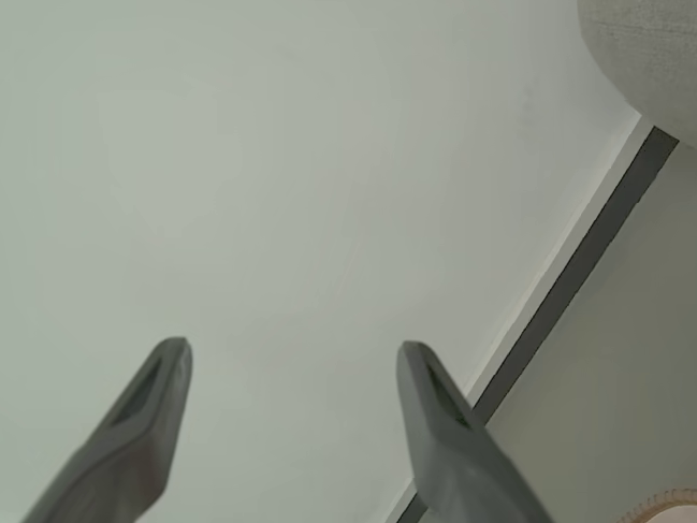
Looking at point (103,91) and point (377,378), the camera sits closer to point (103,91).
The z-distance from the camera to point (365,407) is 84 centimeters.
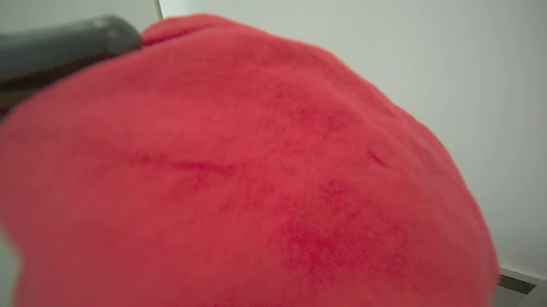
Looking at point (439,47) and point (326,35), the camera sits closer to point (439,47).
The z-distance from the camera to point (471,150) is 46 centimeters.
